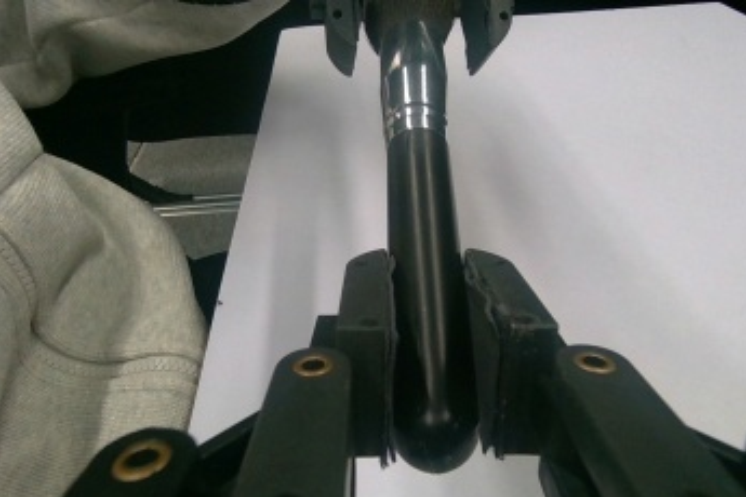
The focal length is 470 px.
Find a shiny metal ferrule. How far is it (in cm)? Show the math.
Position in the image: (414, 87)
Opposite edges: (384, 83), (446, 80)
Size in the image = √((446 - 384)² + (83 - 80)²) = 62 px
Real size ≈ 1.8 cm
Distance from the camera = focal length · real size / size in the image = 470 · 1.8 / 62 = 13.6 cm
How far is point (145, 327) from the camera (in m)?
0.240
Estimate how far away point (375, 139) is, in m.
0.334
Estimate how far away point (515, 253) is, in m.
0.243
